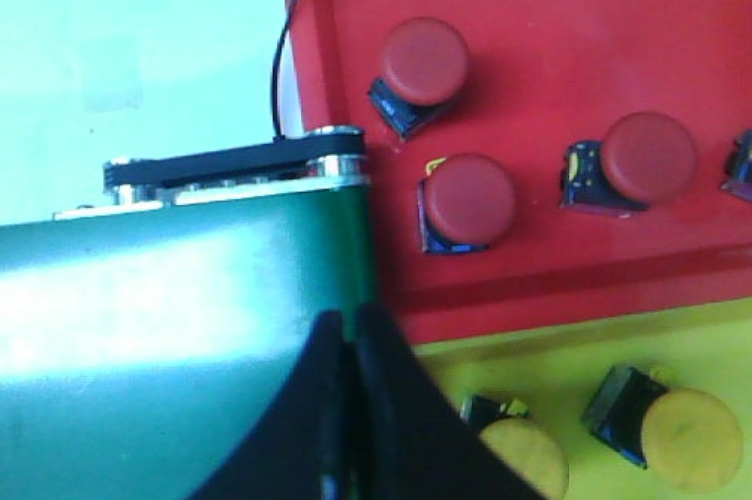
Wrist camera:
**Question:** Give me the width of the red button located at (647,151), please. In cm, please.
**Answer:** 3.7

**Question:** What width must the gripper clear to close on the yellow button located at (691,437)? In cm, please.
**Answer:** 3.7

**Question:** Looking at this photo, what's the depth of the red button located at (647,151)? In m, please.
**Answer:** 0.297

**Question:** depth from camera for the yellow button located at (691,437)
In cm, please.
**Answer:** 28.0

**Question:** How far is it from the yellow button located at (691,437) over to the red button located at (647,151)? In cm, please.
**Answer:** 11.0

